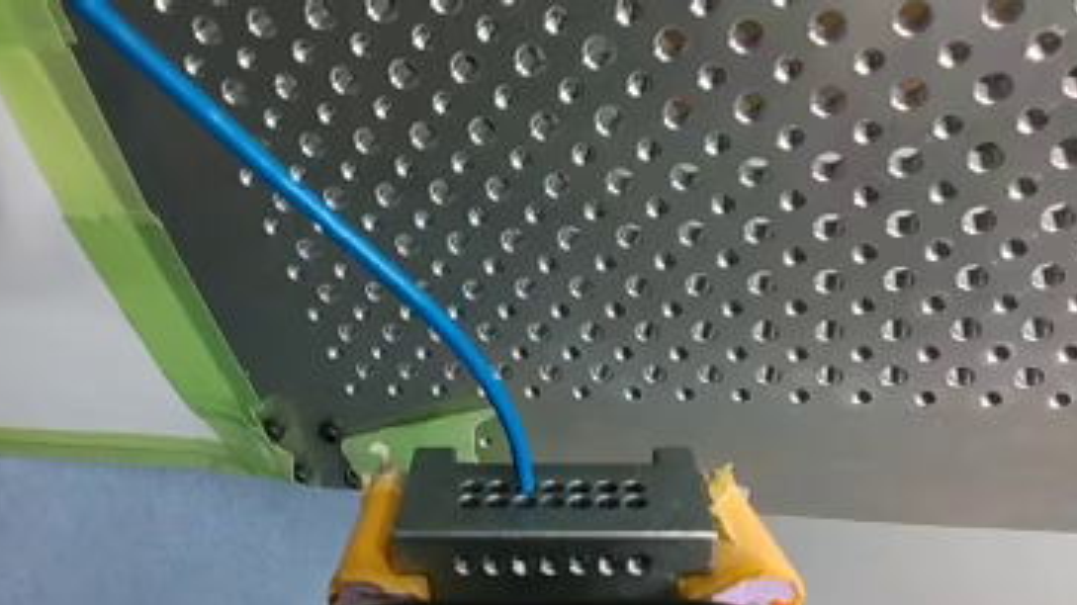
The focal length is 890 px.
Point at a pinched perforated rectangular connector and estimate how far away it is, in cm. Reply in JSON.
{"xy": [600, 538], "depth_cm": 12.1}
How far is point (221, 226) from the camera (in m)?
0.33
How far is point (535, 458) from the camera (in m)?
0.38
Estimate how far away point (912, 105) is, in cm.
23.8
